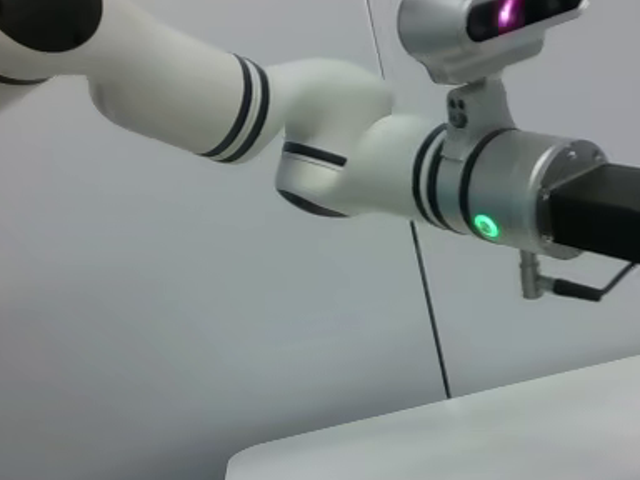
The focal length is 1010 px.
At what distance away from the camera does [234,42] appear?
818 mm

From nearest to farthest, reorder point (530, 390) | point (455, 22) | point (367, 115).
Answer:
point (455, 22) → point (367, 115) → point (530, 390)

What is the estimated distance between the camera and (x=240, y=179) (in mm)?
833

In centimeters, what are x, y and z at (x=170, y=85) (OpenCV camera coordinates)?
(-7.6, -7.9, 52.4)

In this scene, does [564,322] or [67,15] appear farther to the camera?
[564,322]

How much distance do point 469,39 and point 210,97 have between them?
0.482ft

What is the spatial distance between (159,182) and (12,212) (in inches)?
4.63

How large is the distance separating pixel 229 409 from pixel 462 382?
20.0 centimetres

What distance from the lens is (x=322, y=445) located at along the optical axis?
77.6cm

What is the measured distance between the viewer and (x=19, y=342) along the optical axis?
0.84 m

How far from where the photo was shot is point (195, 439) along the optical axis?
852mm

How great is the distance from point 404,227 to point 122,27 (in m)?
0.39

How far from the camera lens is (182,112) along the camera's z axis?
1.755 feet

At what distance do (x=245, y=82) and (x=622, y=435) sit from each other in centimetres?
34.1

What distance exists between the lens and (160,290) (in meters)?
0.84

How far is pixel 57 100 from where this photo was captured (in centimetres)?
81.9

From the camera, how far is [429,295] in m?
0.85

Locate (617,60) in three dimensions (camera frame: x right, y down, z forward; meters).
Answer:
(0.246, -0.148, 0.831)

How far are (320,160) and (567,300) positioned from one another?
0.35 meters

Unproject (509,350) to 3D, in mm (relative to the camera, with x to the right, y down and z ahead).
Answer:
(163, 95, 857)

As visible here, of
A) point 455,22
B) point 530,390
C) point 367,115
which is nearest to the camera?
point 455,22

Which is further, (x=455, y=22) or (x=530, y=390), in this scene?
(x=530, y=390)

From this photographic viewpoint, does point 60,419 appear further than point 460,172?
Yes
